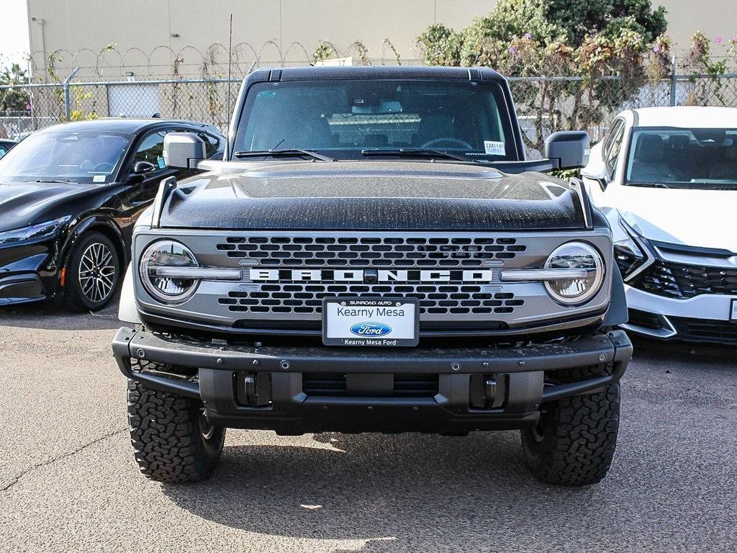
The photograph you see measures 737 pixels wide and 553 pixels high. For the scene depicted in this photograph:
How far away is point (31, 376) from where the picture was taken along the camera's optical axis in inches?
216

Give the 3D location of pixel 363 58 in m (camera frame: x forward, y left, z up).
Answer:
(14.78, 0.08, 3.83)

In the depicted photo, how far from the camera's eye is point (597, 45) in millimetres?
12094

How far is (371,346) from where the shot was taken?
3.02m

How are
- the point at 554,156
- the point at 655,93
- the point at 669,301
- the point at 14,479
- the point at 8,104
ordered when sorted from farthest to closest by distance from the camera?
the point at 8,104, the point at 655,93, the point at 669,301, the point at 554,156, the point at 14,479

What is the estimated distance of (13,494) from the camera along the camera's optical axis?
3.61 meters

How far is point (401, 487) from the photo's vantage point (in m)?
3.72

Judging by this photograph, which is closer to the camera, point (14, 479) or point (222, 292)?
point (222, 292)

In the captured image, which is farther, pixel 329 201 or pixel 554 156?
pixel 554 156

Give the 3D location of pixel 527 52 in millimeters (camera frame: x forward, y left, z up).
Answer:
(12922, -2451, 3447)

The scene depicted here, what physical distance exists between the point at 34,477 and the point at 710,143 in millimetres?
5949

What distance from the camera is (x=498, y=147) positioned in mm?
4617

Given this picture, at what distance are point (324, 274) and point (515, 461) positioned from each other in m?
1.59

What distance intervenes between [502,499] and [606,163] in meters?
4.90

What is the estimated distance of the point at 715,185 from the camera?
22.5 feet

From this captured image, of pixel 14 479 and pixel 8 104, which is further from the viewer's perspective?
pixel 8 104

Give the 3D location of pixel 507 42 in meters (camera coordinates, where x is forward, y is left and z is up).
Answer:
(16.03, -2.64, 4.46)

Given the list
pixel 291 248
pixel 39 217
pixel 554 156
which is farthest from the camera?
pixel 39 217

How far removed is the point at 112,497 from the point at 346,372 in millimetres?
1315

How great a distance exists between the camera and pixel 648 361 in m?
6.02

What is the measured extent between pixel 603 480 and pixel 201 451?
180cm

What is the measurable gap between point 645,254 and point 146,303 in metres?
3.89

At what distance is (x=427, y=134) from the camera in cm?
461
